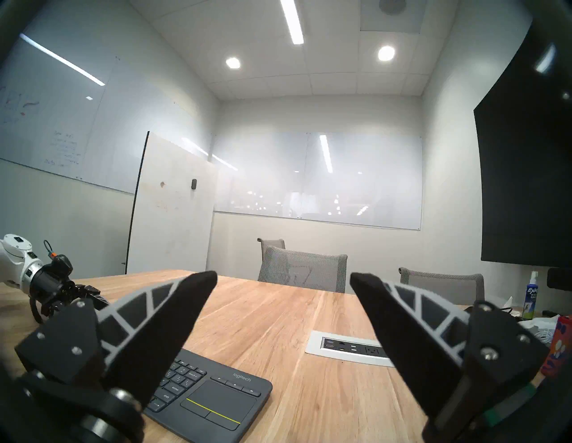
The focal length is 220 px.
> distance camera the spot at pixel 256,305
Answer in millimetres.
683
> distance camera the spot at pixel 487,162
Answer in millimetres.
1052
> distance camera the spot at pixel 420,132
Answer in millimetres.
2635
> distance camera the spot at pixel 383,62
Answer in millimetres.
2332
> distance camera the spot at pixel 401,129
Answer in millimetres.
2707
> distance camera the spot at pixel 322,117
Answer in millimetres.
3032
